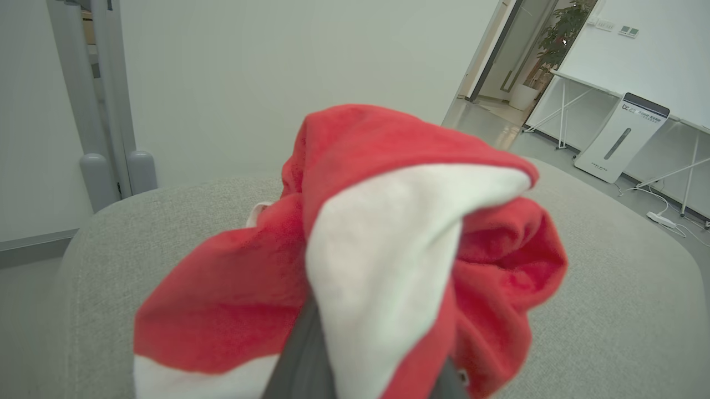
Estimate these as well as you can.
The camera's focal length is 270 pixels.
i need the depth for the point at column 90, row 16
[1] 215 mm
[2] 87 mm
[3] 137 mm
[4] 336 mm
[4] 336 mm
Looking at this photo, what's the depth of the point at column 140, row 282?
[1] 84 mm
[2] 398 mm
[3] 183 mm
[3] 183 mm
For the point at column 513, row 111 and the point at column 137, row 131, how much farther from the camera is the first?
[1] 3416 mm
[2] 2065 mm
[1] 3416 mm
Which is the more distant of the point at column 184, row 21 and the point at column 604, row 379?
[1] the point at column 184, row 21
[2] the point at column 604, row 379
[1] the point at column 184, row 21
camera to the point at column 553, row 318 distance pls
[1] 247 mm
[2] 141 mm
[1] 247 mm
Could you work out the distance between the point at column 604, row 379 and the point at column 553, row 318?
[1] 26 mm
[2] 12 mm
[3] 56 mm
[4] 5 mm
[3] 56 mm
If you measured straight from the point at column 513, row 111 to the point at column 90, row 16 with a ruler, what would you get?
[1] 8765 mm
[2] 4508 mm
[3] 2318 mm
[2] 4508 mm
